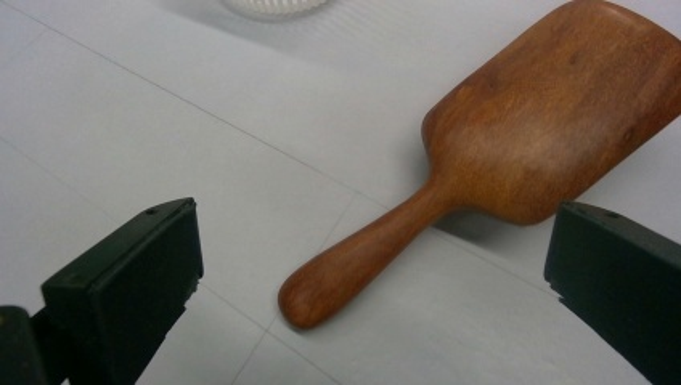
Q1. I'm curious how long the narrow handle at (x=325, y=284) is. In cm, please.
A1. Approx. 9.8 cm.

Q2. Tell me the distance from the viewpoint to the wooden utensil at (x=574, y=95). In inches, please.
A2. Approx. 6.6 in.

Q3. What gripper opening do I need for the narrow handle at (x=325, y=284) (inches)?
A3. Approx. 0.9 in.

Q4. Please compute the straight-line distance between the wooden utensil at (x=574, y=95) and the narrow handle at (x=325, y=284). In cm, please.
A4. Approx. 15.2 cm.

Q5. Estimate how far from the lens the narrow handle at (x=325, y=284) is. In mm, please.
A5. Approx. 173 mm.

